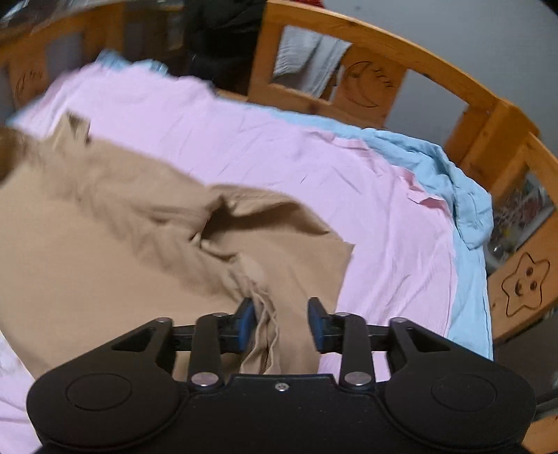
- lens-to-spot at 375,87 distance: 417 mm
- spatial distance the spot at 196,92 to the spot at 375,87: 345 mm
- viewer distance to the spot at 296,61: 728 mm
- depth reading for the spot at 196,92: 434 mm
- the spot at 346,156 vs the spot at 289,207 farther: the spot at 346,156
